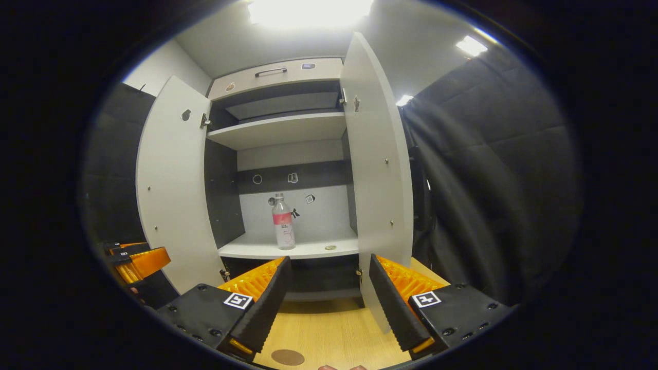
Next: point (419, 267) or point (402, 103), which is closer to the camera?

point (419, 267)

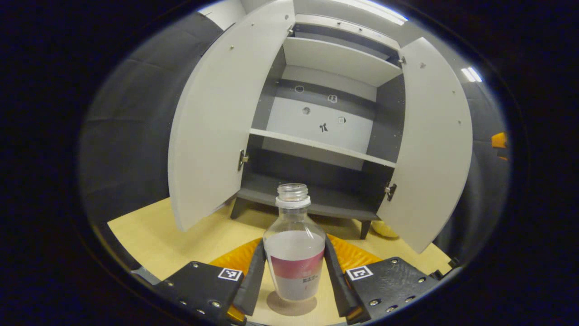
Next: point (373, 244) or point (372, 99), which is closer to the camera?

point (373, 244)

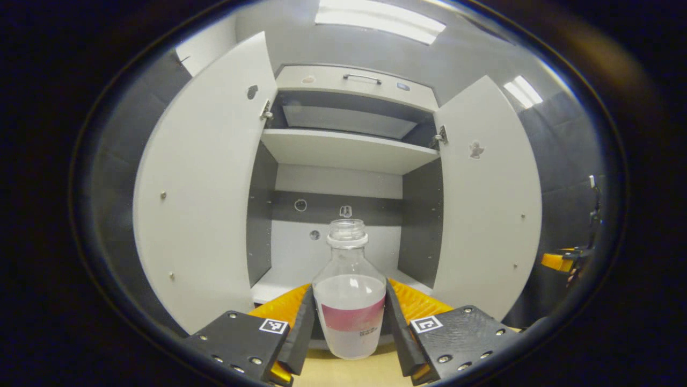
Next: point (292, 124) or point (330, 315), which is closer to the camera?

point (330, 315)

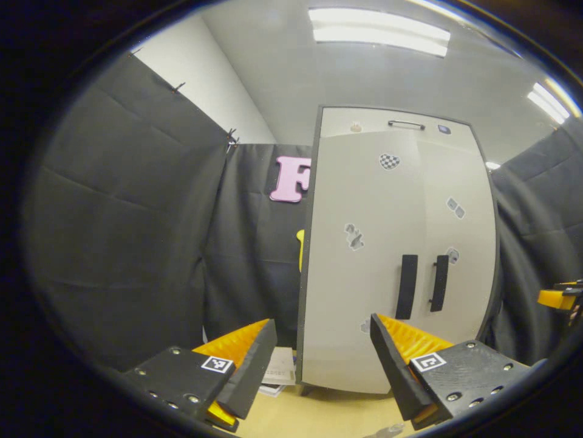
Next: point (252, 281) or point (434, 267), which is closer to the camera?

point (434, 267)

